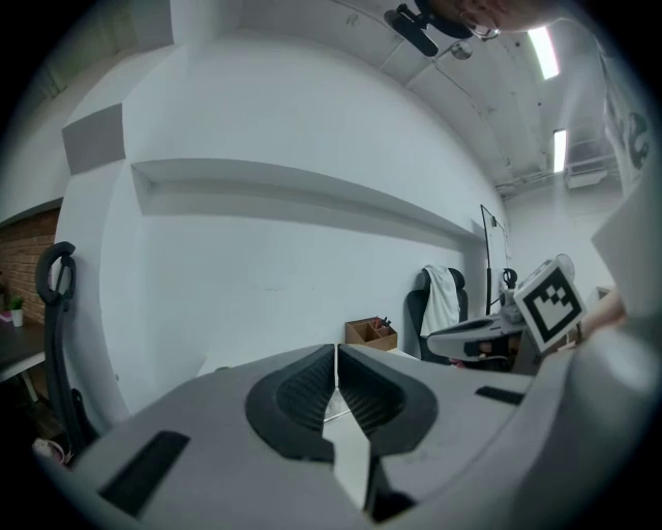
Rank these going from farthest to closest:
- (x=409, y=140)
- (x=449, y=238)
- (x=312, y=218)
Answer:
(x=449, y=238)
(x=409, y=140)
(x=312, y=218)

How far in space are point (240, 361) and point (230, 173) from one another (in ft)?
2.52

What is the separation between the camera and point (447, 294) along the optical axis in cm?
86.4

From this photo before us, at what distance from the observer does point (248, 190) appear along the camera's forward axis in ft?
1.95

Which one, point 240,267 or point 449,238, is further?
point 449,238

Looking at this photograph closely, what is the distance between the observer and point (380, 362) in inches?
3.02

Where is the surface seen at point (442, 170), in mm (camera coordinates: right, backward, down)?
(908, -1025, -785)

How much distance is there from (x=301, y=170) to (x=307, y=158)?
60mm

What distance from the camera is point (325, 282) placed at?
722 mm

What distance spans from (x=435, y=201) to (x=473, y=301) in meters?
1.52

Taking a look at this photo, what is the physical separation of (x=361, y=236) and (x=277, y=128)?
2.101 feet

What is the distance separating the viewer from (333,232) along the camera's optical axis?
2.483 ft

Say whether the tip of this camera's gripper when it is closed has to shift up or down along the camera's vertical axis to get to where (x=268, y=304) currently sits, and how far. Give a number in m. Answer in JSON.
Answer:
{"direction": "down", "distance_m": 0.114}

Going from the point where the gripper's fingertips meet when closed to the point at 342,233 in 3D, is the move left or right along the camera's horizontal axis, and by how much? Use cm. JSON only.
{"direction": "right", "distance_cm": 4.3}

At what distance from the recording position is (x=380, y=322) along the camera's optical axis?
2.517 ft

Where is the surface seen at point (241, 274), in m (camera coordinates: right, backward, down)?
(-0.365, -0.570, 0.041)

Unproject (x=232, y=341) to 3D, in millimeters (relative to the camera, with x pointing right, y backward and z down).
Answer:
(-408, -532, 311)

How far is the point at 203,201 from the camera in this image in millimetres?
511

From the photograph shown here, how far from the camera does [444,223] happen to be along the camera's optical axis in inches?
41.47

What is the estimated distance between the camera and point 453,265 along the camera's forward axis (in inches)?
50.85

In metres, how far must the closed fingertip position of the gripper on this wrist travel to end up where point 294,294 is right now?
0.58

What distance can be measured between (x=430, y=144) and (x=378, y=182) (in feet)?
3.10

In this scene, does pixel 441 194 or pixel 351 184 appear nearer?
pixel 351 184

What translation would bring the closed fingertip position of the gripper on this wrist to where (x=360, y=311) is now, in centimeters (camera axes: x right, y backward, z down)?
(13.7, -68.8, 19.3)

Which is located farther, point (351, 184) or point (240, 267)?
point (351, 184)

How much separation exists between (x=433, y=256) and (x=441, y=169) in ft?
2.41

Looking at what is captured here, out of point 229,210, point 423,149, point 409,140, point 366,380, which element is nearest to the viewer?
point 366,380
